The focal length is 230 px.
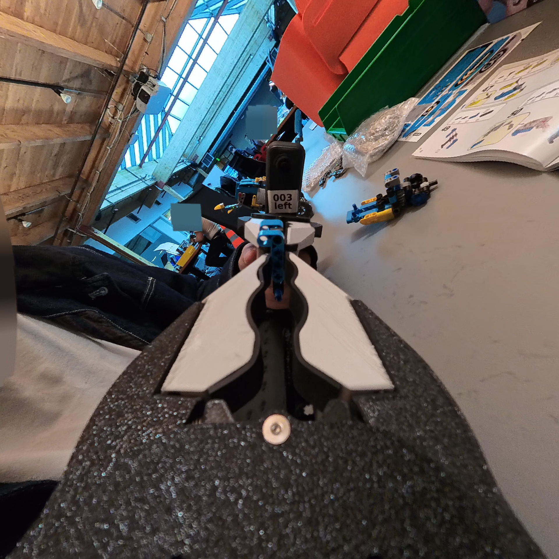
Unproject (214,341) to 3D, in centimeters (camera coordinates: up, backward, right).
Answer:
(-2.0, -7.8, -2.1)

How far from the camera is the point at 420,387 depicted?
6.4cm

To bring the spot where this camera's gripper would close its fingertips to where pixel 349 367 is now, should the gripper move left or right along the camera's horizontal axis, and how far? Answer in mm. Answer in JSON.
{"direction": "right", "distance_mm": 21}

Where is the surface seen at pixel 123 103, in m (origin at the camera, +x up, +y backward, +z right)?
(3.022, -4.034, -2.682)

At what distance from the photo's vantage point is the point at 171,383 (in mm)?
65

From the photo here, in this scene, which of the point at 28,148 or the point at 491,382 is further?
the point at 28,148

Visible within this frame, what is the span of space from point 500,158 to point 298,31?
624mm

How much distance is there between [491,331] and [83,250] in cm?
47.1

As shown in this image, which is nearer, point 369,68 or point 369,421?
point 369,421

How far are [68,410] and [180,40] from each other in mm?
6938

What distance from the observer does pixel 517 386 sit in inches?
4.87

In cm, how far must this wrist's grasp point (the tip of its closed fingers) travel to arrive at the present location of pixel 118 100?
563.0

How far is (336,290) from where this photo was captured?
0.10 metres

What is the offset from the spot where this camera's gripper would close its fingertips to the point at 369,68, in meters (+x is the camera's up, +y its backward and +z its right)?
(0.362, -0.267, 0.161)

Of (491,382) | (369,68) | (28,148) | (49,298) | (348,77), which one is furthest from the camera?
(28,148)

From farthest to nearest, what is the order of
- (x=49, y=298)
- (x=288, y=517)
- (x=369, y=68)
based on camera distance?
(x=369, y=68), (x=49, y=298), (x=288, y=517)

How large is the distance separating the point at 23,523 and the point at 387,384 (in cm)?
28.9

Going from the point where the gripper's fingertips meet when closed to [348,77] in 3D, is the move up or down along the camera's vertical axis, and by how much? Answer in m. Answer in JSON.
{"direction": "up", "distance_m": 0.486}

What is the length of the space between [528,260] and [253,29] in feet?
23.64

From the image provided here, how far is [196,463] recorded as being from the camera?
4.6 cm

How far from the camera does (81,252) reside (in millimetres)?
328

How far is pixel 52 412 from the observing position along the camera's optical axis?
22.4cm

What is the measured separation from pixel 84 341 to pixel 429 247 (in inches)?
14.87

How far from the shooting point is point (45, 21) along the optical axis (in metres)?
2.63

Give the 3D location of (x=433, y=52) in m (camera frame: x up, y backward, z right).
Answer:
(0.404, -0.418, 0.275)

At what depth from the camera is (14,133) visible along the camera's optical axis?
9.844 feet

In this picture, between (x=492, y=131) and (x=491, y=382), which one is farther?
(x=492, y=131)
